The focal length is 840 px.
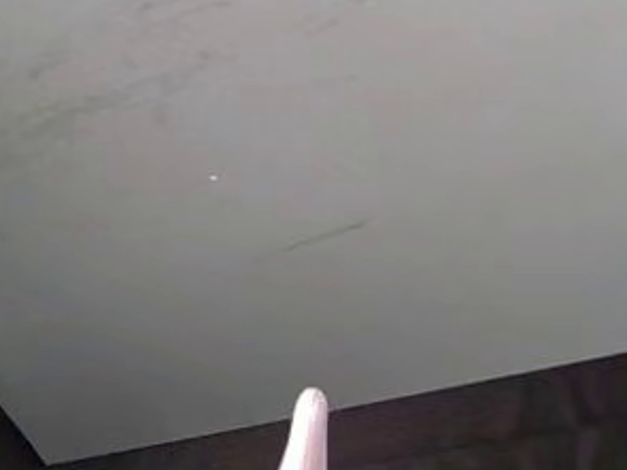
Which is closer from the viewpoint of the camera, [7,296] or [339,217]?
[339,217]

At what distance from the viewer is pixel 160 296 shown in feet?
2.768

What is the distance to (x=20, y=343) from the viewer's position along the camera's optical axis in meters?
0.924

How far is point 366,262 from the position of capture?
0.775 metres

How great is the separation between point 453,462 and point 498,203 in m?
0.364

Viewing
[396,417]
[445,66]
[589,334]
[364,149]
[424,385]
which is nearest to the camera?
[396,417]

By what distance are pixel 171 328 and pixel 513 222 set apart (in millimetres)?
363

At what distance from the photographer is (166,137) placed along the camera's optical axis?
0.742m

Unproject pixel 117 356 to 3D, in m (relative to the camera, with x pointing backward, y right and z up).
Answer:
(-0.904, -0.214, -0.133)

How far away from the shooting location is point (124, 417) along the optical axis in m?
0.957

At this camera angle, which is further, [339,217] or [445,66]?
[339,217]

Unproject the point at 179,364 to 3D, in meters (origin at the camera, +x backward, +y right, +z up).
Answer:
(-0.891, -0.144, -0.139)

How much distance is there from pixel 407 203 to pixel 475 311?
0.128 metres

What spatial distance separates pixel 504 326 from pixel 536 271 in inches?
2.68

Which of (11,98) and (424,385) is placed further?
(424,385)

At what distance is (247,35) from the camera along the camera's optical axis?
675mm

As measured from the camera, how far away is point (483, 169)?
70.2 centimetres

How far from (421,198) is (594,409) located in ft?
1.208

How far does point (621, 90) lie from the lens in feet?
2.116

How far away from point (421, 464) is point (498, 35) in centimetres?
36.5

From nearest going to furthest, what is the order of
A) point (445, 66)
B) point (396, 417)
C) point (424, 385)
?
point (396, 417) → point (445, 66) → point (424, 385)

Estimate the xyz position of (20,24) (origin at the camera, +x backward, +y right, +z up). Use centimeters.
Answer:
(-70.8, -25.6, 18.4)

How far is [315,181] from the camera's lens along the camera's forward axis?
738 mm
